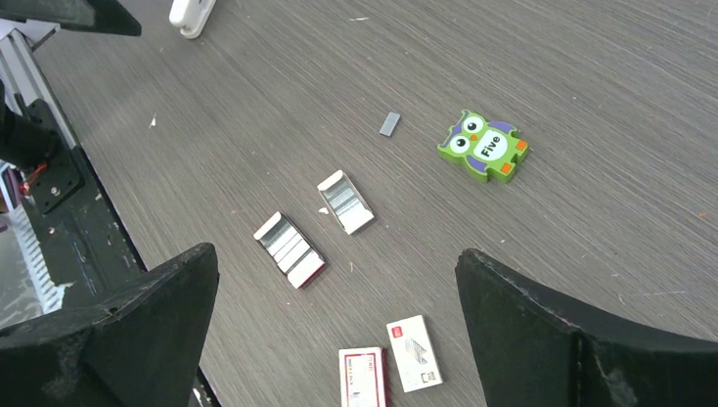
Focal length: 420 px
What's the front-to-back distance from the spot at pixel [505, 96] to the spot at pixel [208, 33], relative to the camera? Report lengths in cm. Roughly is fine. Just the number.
15
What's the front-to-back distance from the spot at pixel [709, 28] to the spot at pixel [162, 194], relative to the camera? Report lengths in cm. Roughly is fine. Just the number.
11
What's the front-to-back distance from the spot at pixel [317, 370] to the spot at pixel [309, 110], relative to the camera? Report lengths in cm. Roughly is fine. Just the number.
10
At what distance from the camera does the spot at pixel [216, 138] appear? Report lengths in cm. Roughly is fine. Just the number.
50
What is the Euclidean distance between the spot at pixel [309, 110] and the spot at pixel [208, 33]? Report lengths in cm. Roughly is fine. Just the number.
22
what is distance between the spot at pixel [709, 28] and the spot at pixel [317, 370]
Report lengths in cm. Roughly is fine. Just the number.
46
